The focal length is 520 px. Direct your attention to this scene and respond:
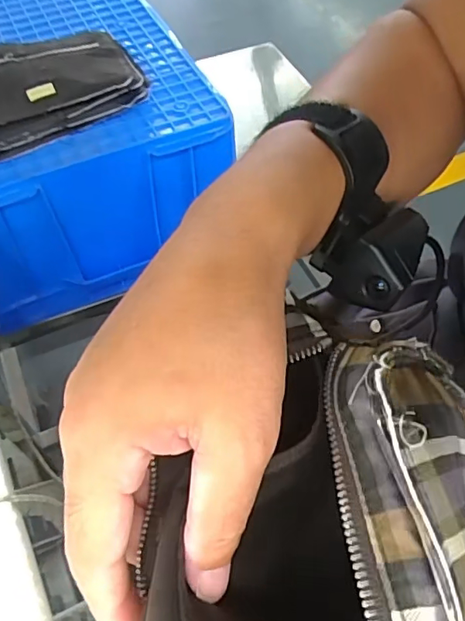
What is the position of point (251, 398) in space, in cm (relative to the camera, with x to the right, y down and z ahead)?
(0.6, 2.9, 17.1)

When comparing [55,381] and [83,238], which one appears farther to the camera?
[55,381]

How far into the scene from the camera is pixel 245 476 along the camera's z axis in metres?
0.173

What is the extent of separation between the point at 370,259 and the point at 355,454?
0.093m

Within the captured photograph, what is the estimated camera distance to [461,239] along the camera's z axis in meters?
0.332

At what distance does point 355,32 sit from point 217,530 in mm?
2442

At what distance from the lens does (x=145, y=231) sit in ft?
2.087

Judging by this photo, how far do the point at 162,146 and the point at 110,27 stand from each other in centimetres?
24.4

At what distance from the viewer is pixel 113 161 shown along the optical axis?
54.1cm

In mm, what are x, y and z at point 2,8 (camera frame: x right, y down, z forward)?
(-308, -404, 683)

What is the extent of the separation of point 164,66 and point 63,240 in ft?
0.789

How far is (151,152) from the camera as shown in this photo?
0.548 meters

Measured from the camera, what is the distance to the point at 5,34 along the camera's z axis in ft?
2.144

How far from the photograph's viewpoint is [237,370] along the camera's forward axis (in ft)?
0.553

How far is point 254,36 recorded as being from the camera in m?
2.225

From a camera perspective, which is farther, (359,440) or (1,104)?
(1,104)

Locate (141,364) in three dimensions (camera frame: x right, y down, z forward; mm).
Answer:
(-29, 17, 163)

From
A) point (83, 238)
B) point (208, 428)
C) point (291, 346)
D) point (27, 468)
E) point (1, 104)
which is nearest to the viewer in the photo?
point (208, 428)

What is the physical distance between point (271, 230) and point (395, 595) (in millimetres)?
120

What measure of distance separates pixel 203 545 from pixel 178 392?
59mm

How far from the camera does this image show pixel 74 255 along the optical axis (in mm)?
601

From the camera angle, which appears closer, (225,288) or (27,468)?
(225,288)

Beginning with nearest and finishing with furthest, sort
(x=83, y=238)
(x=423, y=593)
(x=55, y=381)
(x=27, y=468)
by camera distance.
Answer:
1. (x=423, y=593)
2. (x=83, y=238)
3. (x=27, y=468)
4. (x=55, y=381)
